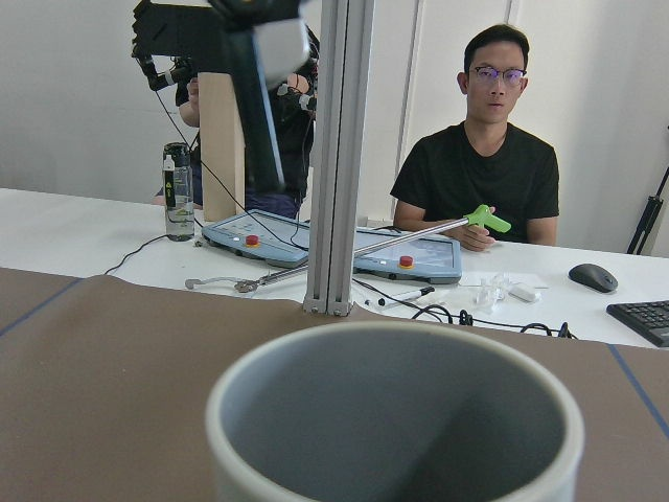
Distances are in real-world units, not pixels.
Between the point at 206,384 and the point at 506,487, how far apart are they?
0.462 meters

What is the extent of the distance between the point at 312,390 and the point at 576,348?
2.077ft

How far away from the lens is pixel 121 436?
0.463 meters

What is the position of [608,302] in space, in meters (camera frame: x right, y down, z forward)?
(0.588, 0.115, 1.041)

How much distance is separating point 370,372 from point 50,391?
19.79 inches

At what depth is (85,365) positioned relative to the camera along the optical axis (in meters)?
0.561

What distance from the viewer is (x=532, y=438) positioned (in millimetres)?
124

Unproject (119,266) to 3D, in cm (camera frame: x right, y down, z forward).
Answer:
(-47.0, 3.7, 105.1)

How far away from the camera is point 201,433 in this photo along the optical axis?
0.474 meters

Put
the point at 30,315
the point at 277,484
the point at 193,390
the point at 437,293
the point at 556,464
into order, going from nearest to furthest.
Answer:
the point at 556,464, the point at 277,484, the point at 193,390, the point at 30,315, the point at 437,293

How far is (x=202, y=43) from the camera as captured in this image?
1189 mm

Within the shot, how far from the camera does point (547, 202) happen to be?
1.453 meters

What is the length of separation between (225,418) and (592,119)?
2660mm

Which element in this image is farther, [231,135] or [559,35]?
[559,35]

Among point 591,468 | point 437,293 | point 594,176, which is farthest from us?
point 594,176

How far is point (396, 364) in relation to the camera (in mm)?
141

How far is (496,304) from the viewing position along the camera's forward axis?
39.09 inches

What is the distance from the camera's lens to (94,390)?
522 mm

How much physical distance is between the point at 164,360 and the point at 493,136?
119.5cm

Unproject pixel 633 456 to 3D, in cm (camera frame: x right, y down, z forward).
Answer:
(29.9, 20.8, 48.3)

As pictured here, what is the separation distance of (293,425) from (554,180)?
1.501 m

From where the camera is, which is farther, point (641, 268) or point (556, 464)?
point (641, 268)

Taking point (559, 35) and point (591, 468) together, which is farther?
point (559, 35)
